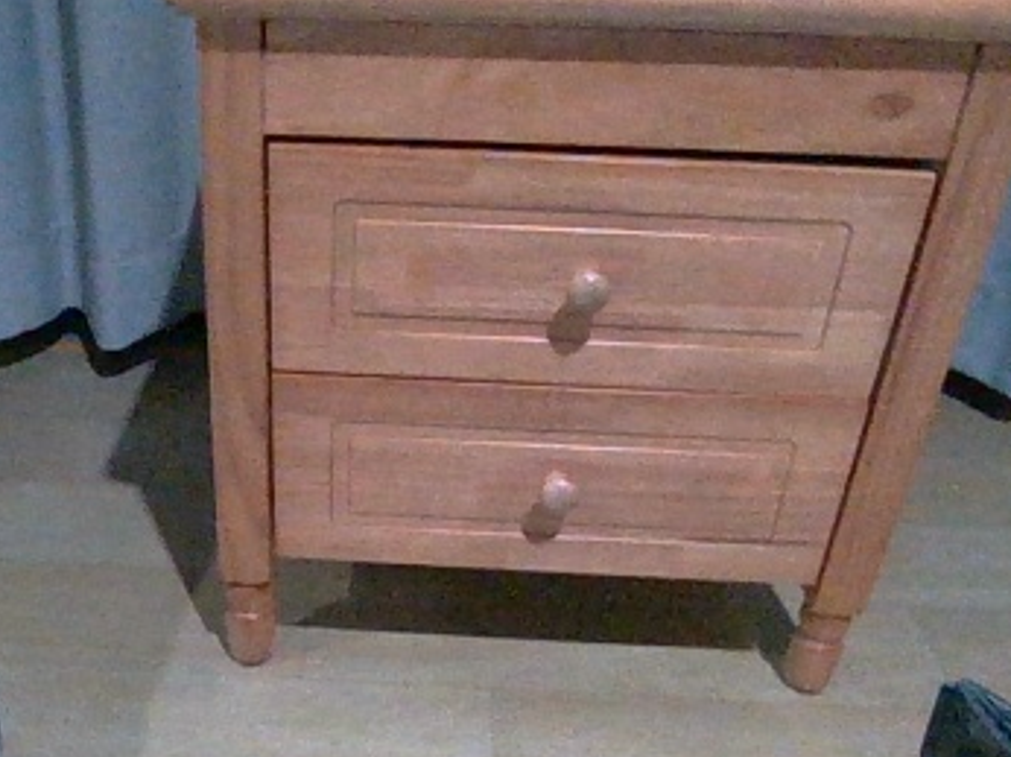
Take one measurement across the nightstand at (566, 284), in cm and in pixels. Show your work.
Actual size ≈ 42.6 cm
Edges: (206, 266), (964, 305)
Size in pixels = sqrt((964 - 206)^2 + (305 - 266)^2) = 759 px
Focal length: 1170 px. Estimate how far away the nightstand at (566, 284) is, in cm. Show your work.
Distance = focal length * actual size / size in pixels = 1170 * 42.6 / 759 = 65.7 cm
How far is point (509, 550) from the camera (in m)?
0.755
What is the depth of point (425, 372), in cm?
69.6
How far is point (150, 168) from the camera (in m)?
1.105
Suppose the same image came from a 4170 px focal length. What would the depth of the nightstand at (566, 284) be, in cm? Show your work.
Distance = focal length * actual size / size in pixels = 4170 * 42.6 / 759 = 234.0 cm
